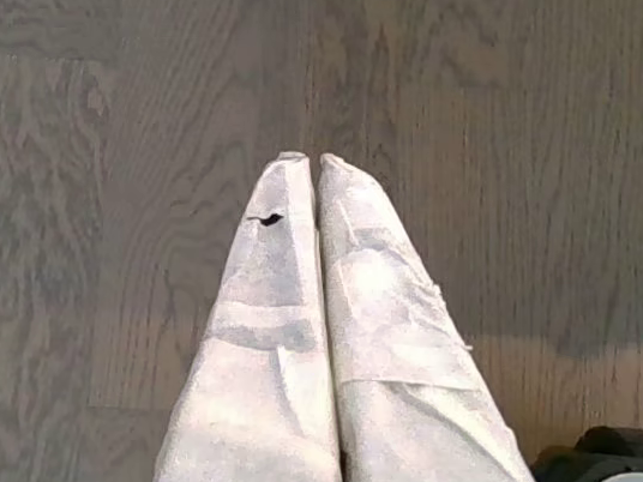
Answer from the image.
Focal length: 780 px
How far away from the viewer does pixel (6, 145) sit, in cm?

About 67.1 centimeters

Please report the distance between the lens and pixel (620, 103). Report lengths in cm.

About 76.3 centimeters

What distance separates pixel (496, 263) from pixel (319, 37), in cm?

About 26.3 centimeters

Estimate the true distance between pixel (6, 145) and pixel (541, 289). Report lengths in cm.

About 50.0 centimeters

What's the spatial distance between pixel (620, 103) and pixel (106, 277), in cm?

About 50.5 centimeters

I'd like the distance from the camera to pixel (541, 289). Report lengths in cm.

About 73.2 centimeters

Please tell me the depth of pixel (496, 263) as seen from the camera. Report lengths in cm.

About 72.8 centimeters

